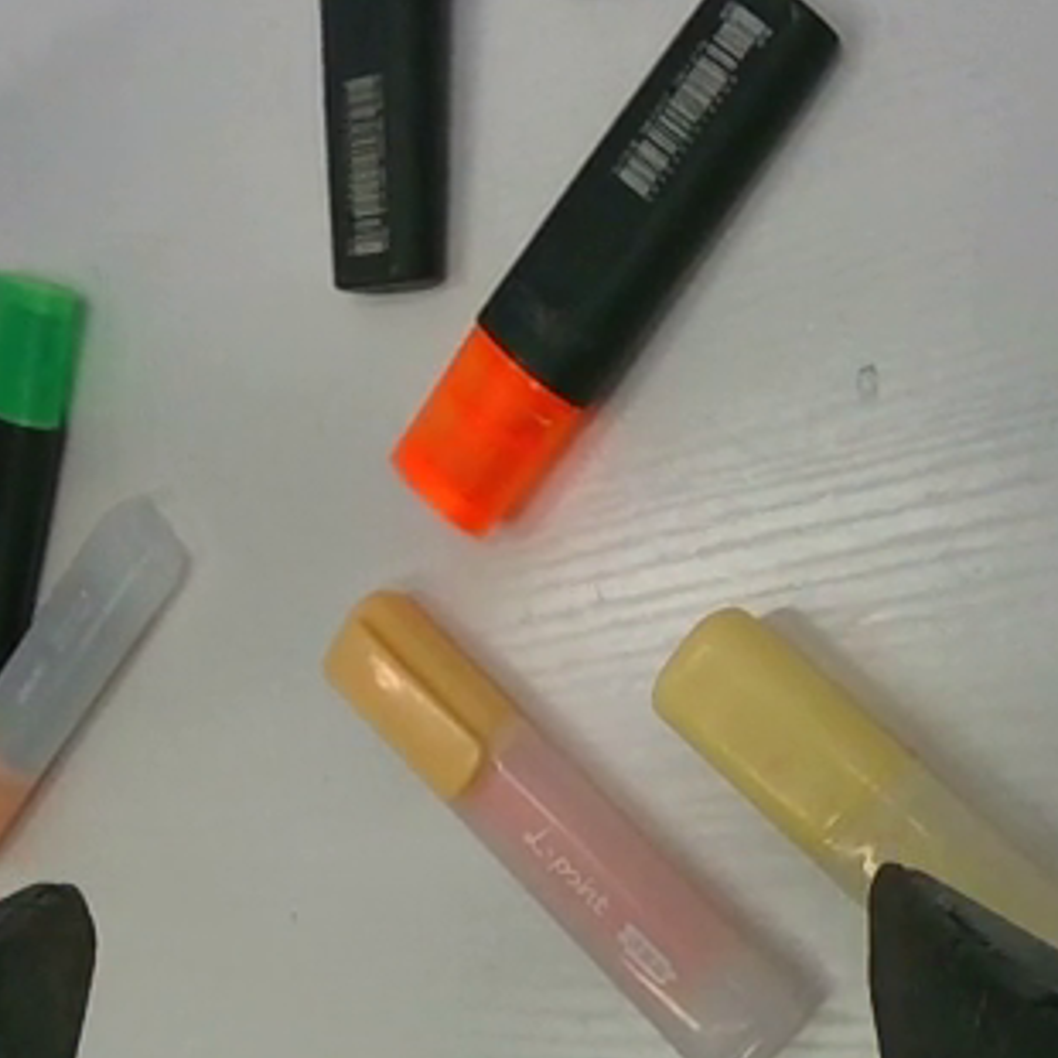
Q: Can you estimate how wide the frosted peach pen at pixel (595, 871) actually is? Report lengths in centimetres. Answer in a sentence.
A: The span of the frosted peach pen at pixel (595, 871) from edge to edge is 2.2 centimetres.
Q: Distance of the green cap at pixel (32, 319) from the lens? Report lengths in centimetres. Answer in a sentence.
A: The green cap at pixel (32, 319) is at a depth of 31.1 centimetres.
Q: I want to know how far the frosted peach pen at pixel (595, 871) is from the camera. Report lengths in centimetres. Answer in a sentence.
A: From the viewpoint of this photo, the frosted peach pen at pixel (595, 871) is 24.4 centimetres away.
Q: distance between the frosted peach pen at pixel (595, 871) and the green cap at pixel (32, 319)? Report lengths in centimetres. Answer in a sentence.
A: The distance from the frosted peach pen at pixel (595, 871) to the green cap at pixel (32, 319) is 18.8 centimetres.
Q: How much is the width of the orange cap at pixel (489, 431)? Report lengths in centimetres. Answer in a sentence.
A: The physical width of the orange cap at pixel (489, 431) comes out to 2.6 centimetres.
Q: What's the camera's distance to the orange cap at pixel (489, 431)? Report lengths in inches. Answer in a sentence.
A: The orange cap at pixel (489, 431) lies at roughly 9.6 inches from the camera.
